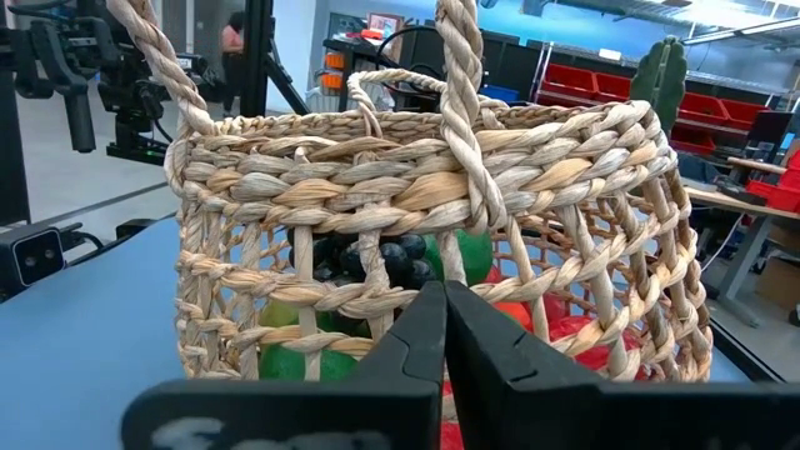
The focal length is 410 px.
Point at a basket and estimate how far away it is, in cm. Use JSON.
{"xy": [363, 173], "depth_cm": 13.0}
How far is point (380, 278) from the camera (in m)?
0.126
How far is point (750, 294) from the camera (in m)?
2.929
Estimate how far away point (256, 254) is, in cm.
14.2
